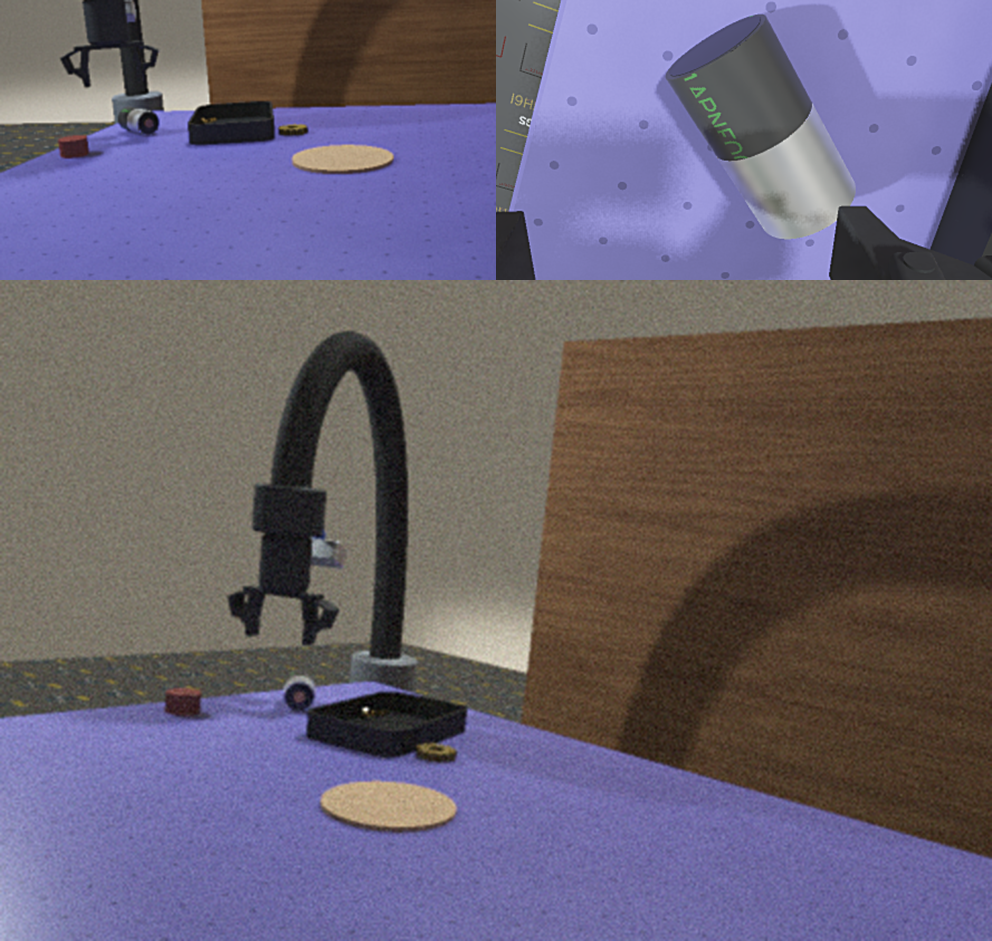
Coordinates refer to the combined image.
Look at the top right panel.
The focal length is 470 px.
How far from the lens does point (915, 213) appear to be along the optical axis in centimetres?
18.5

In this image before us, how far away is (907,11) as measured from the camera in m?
0.154

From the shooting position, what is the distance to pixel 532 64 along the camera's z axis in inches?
37.33

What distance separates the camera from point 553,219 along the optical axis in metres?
0.165

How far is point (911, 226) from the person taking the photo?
0.187 metres

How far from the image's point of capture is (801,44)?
0.153 meters

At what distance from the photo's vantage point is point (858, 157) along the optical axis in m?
0.172

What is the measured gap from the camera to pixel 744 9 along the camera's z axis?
14.6cm
